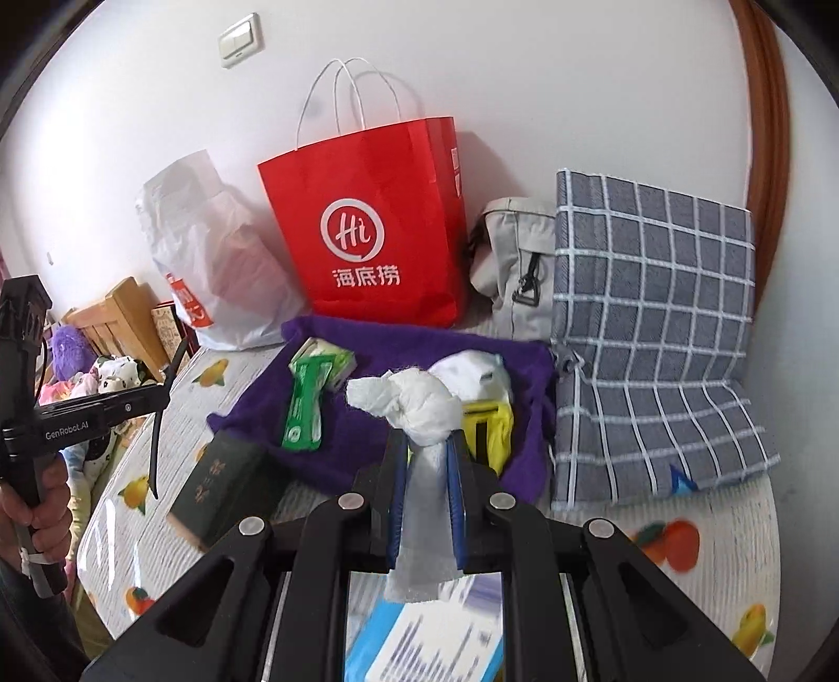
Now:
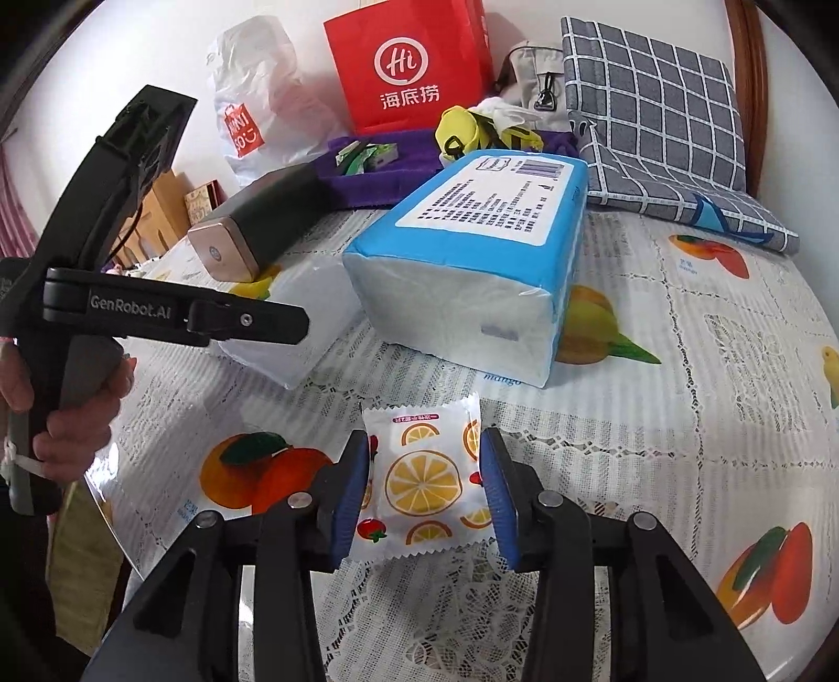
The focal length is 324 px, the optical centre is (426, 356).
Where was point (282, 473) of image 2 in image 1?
out of view
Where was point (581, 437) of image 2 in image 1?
out of view
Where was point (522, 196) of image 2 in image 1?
[460, 655]
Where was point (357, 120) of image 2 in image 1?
[311, 293]
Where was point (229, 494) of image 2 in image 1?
out of view
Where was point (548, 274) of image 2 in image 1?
out of view
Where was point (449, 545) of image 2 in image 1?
out of view
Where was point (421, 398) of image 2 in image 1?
out of view
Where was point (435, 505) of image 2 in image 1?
out of view
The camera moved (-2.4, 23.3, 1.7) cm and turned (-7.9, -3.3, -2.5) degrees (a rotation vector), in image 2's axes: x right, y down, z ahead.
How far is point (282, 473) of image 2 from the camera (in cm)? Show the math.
Same point in image 1: out of view, so can't triangulate
Depth by eye: about 12.8 cm
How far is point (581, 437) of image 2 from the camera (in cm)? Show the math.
Same point in image 1: out of view, so can't triangulate
Depth by eye: about 11.8 cm
